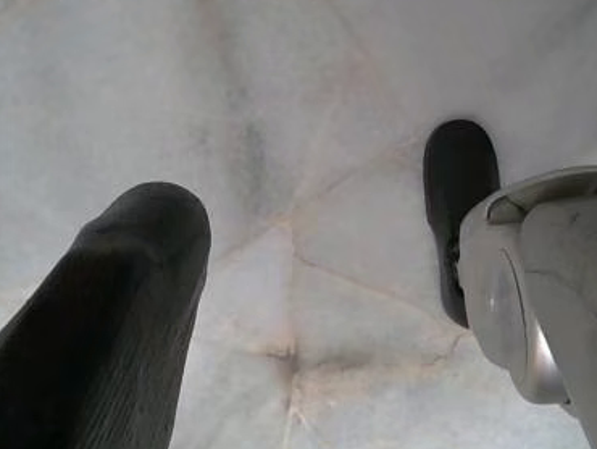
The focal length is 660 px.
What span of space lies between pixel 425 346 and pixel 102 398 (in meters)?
0.569

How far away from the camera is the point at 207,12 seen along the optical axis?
1.966ft

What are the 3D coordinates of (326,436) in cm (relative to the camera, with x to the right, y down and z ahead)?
(2.9, 20.0, 63.2)

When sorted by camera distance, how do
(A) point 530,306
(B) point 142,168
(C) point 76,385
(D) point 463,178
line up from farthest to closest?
(B) point 142,168 > (D) point 463,178 > (A) point 530,306 > (C) point 76,385

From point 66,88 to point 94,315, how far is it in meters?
0.604

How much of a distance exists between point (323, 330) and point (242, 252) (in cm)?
10.4

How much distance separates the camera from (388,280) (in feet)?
1.989

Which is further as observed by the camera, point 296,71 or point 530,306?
point 296,71

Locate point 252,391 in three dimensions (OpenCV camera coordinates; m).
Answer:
(-0.041, 0.157, 0.636)

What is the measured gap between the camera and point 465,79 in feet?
1.892

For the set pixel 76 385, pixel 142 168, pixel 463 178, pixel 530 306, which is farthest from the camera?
pixel 142 168

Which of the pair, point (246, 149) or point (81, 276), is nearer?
point (81, 276)

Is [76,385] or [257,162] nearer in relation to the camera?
[76,385]

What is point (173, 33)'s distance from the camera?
1.988ft

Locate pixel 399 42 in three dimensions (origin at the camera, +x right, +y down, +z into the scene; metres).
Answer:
(0.092, -0.166, 0.580)

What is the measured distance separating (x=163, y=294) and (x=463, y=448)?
1.965 feet

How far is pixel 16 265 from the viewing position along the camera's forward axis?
0.654 meters

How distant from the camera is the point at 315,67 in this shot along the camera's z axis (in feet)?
1.943

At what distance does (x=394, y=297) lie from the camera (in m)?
0.607

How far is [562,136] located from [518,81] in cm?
6.5

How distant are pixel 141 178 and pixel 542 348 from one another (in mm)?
470

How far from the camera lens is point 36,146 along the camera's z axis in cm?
63.7

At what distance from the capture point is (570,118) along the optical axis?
0.570 meters
